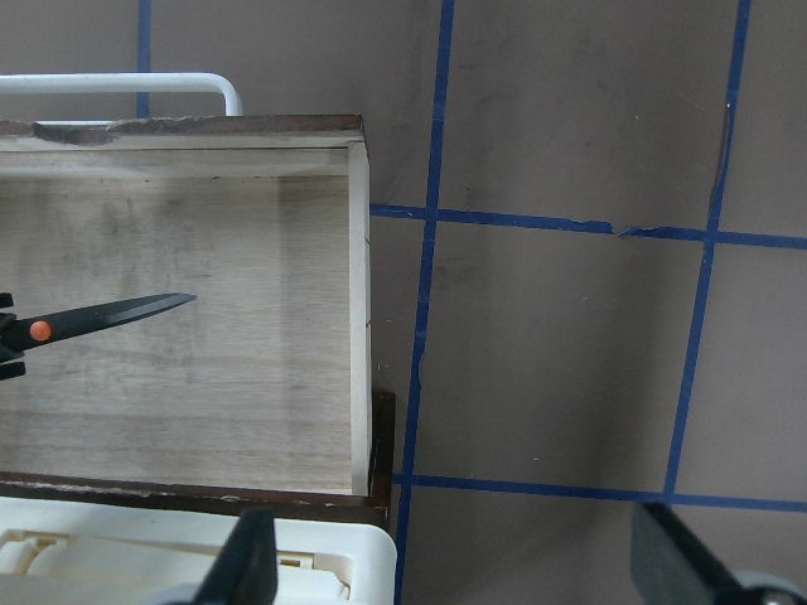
### In end-effector terms, how much left/right and up/down until the tool tip points at the scissors?
Left: 8.8 in; up: 1.0 in

### Still short of the scissors after the jaws advance 3 in straight ahead?
Yes

